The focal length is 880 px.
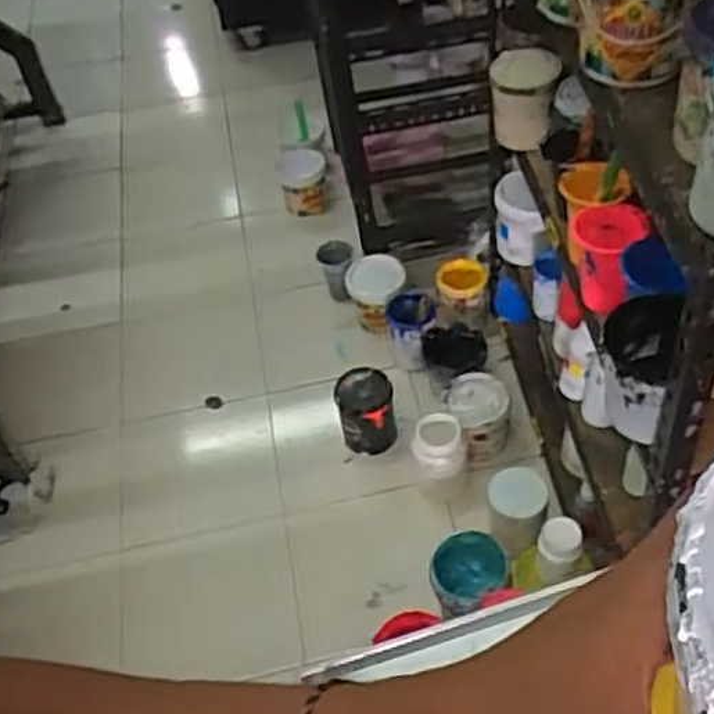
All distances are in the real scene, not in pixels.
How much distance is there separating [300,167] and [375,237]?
383 mm

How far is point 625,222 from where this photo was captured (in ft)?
3.244

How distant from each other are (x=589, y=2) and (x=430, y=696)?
68.6 centimetres

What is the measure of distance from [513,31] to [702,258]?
66.1 centimetres

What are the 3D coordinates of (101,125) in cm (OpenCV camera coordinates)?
(-69.2, -63.2, 247.6)

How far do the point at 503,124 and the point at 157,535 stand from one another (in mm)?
933

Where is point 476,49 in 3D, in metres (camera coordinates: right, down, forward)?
(0.272, -0.698, 1.989)

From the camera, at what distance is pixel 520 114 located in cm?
126.3

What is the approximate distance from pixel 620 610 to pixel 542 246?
116.9 centimetres

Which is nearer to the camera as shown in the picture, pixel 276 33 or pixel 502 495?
pixel 502 495

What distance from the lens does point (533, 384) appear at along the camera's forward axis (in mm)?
1600

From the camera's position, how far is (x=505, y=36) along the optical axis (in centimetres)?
124.8

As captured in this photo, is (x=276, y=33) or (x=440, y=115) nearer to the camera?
(x=440, y=115)

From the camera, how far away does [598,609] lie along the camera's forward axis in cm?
26.7

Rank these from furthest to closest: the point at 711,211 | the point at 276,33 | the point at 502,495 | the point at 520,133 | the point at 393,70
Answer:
the point at 276,33 > the point at 393,70 > the point at 502,495 > the point at 520,133 > the point at 711,211

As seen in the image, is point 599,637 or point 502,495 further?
point 502,495

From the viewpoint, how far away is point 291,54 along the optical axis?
2766mm

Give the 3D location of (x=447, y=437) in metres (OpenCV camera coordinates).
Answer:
(0.156, 0.138, 1.501)

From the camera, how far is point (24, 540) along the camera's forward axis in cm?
162.6

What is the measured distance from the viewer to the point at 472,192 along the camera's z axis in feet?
6.783

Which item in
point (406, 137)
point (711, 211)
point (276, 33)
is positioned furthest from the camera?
point (276, 33)

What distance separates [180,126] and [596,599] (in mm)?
2274

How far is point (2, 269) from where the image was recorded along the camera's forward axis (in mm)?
2171
